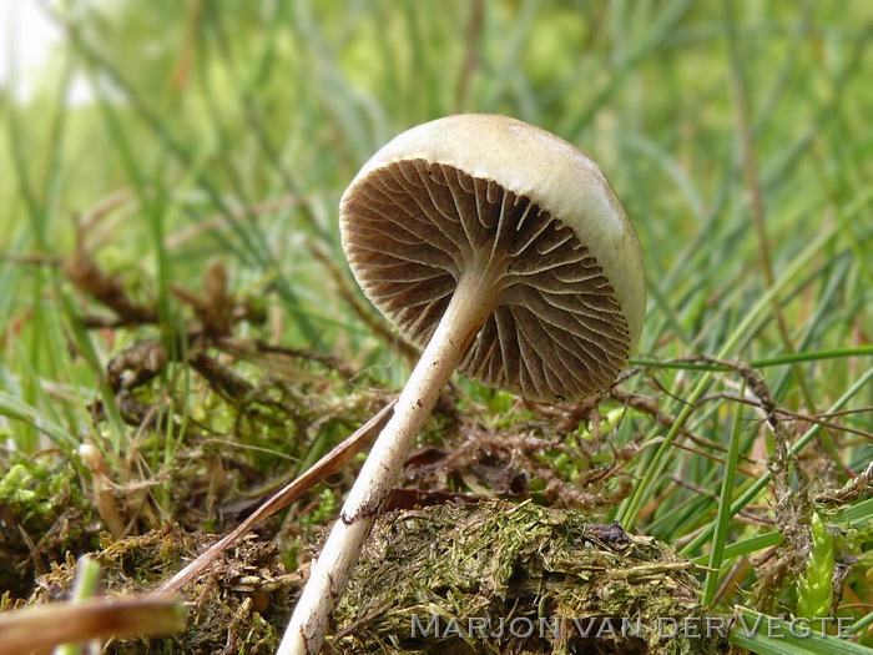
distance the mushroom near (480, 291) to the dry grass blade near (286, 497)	0.024 meters
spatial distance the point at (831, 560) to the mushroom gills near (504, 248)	0.037 meters
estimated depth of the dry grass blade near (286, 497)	0.102 meters
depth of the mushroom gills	0.104 meters
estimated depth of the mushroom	0.105 meters
